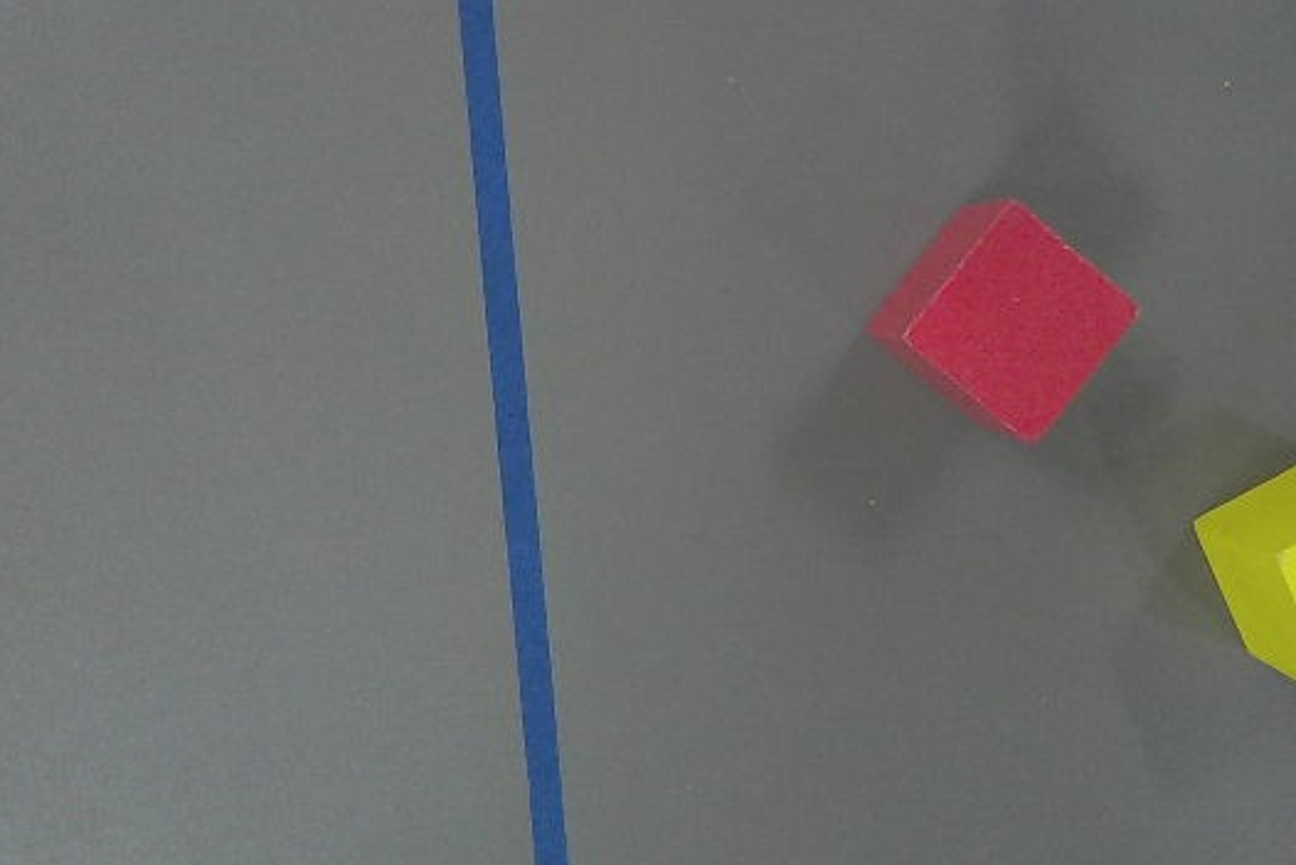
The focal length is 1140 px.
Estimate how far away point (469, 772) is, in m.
0.35
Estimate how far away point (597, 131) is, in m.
0.35
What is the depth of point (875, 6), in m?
0.36
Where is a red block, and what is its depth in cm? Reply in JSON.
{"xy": [1001, 314], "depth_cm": 31.8}
